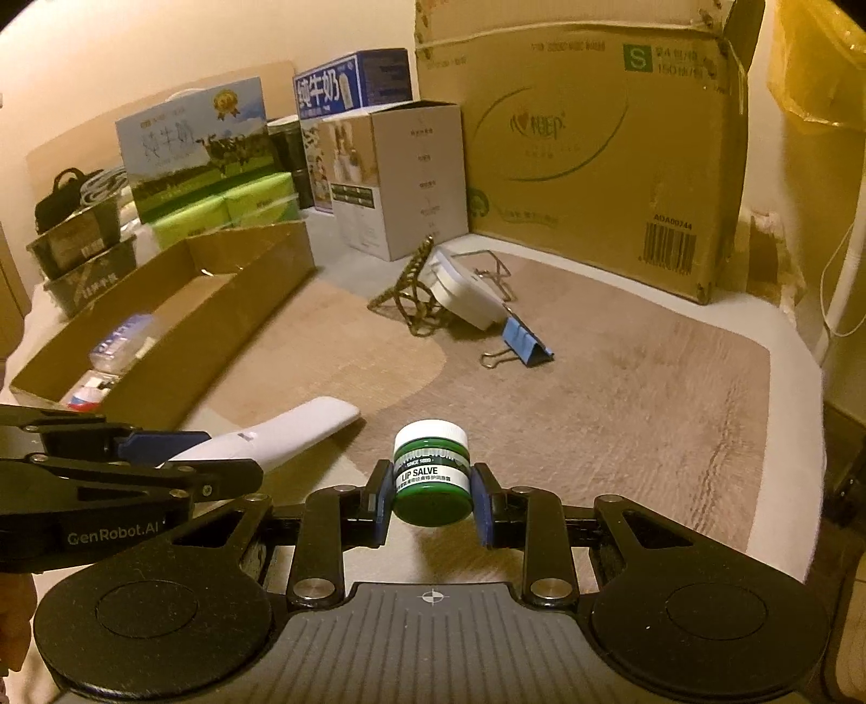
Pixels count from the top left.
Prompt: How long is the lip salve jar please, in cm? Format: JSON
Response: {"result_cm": 3.7}

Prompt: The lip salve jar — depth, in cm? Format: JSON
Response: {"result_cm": 12.3}

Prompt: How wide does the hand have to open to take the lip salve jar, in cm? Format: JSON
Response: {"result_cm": 2.5}

